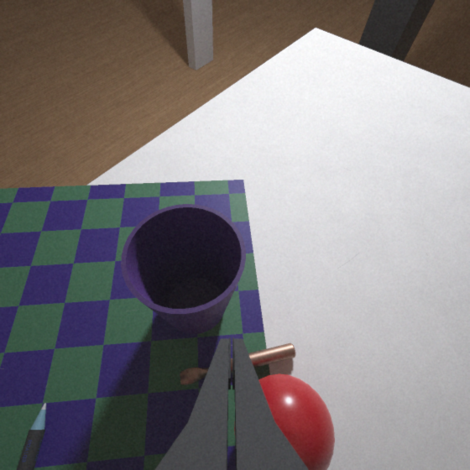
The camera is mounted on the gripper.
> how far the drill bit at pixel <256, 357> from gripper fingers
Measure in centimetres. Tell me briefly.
11.5 cm from the fingertips.
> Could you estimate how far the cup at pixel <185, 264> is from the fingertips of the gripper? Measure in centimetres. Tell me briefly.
Estimated at 13.4 cm.
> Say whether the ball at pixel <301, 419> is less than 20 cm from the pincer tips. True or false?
True.
